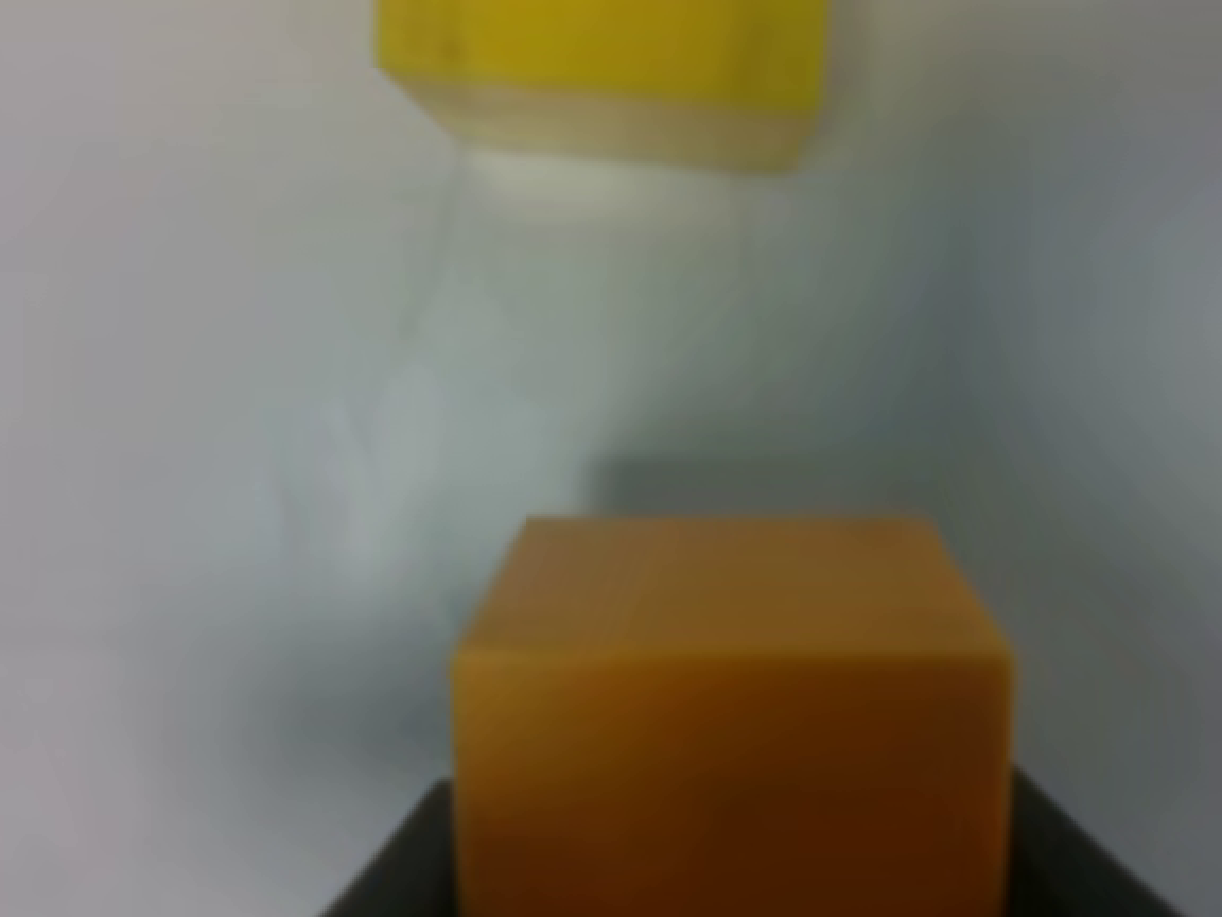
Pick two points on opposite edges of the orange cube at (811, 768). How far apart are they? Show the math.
True size ≈ 4.3 cm
Edge pixels: (457, 768), (1010, 768)
Size in the image = 1010 - 457 = 553 px
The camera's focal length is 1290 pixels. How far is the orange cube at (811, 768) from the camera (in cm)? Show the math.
Depth = focal length · true size / size in the image = 1290 · 4.3 / 553 = 10.0 cm
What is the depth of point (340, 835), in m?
0.166
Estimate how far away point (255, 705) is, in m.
0.165
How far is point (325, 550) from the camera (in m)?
0.162
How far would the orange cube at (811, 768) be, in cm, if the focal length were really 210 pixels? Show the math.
Depth = focal length · true size / size in the image = 210 · 4.3 / 553 = 1.6 cm
